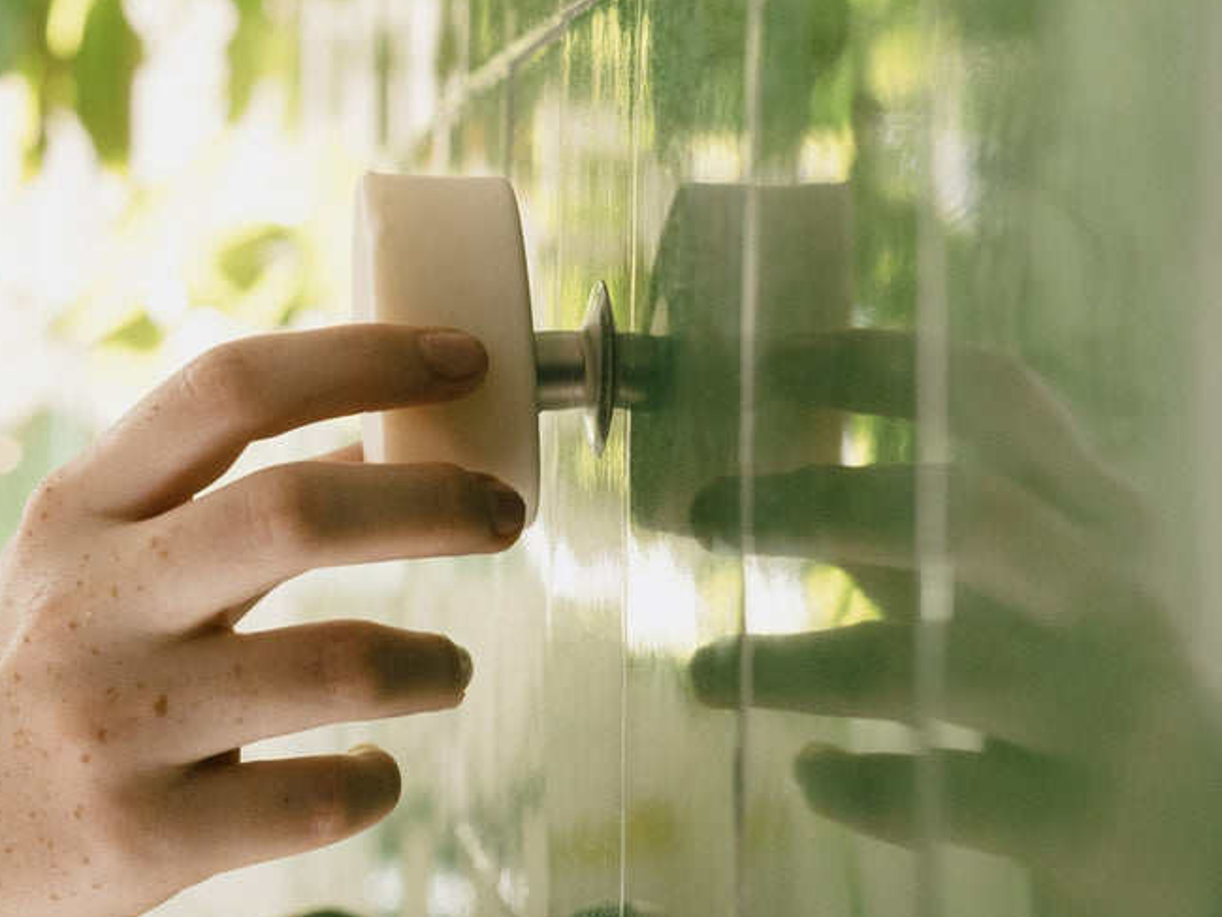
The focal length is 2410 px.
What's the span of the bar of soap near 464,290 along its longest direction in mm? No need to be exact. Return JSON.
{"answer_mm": 60}

